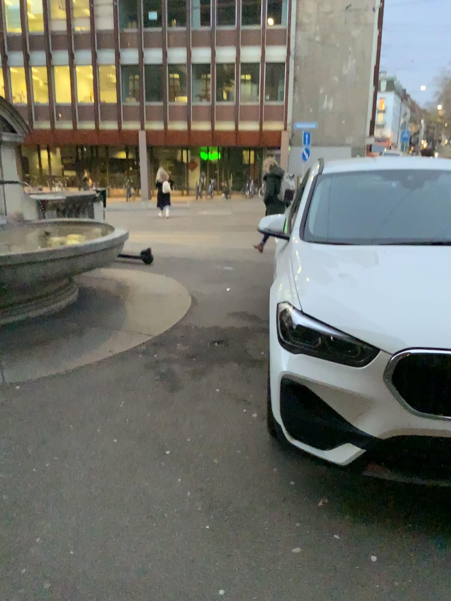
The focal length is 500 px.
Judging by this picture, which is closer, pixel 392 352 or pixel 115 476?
pixel 392 352

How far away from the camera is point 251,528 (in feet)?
6.86

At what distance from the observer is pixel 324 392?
2.13 metres

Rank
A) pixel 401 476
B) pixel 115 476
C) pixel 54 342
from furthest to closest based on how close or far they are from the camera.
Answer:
pixel 54 342 → pixel 115 476 → pixel 401 476

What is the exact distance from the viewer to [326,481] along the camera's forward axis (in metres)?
2.39

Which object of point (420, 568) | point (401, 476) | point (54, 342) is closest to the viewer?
point (420, 568)

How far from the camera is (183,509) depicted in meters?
2.20

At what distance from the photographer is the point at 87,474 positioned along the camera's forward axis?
244 centimetres

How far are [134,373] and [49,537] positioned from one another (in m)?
1.69

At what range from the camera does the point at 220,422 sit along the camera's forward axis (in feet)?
9.73

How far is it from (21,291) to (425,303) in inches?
136

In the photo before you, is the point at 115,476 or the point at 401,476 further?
the point at 115,476

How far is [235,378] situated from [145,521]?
1.56 meters

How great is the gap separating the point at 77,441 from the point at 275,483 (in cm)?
111

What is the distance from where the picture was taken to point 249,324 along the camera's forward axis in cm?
477

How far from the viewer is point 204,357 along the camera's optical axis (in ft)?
13.0

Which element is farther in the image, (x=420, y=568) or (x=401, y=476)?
(x=401, y=476)

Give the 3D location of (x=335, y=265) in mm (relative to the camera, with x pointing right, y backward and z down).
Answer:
(583, -2623, -150)

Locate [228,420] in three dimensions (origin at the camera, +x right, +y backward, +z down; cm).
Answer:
(2, -299, 76)

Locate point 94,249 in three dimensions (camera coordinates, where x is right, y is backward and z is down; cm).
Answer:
(-125, -479, -43)

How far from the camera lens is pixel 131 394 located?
3328mm

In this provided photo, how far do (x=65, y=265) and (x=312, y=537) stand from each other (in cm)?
332

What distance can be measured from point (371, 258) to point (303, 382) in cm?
88
